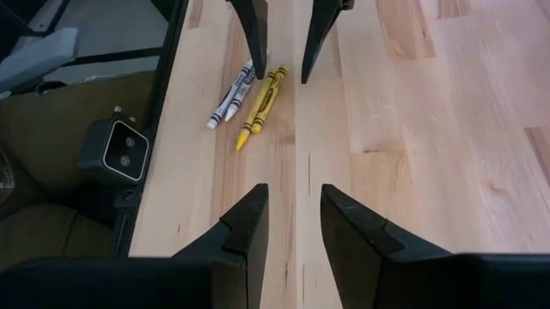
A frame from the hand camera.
Question: In this image, is the yellow crayon at (266, 106) less than 6.6 cm from the tips of the fingers? Return JSON.
Answer: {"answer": false}

